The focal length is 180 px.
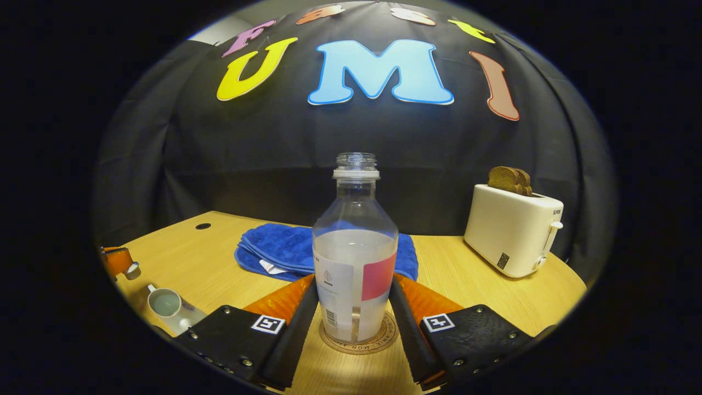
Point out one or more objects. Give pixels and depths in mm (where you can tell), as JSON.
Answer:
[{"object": "round brown cork coaster", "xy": [384, 341]}, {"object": "teapot", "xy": [168, 307]}, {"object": "light wooden table", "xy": [466, 280], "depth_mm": 227}, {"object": "clear plastic water bottle", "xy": [355, 258]}]

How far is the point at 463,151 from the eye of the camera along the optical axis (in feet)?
1.154

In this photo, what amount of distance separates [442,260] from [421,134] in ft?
1.054

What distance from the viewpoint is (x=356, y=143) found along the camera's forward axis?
39.8cm

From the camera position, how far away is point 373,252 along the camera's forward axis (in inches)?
3.63

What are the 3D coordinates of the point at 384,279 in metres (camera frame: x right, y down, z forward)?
(0.021, 0.056, 0.099)

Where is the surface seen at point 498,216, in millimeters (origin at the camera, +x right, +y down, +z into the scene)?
(281, 33, 248)

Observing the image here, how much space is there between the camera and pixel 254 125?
42.3cm

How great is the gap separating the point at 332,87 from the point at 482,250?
0.566m

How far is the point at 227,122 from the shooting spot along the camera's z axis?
43.2cm

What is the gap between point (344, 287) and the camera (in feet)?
0.306

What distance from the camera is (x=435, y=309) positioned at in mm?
76

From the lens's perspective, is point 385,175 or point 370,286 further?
point 385,175

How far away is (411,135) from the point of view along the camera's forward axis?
1.209 feet

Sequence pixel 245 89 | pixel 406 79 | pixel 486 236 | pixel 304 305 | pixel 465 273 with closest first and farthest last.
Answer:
pixel 304 305 < pixel 465 273 < pixel 486 236 < pixel 406 79 < pixel 245 89

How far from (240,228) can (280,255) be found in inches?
11.14

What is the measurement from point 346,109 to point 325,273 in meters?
0.412
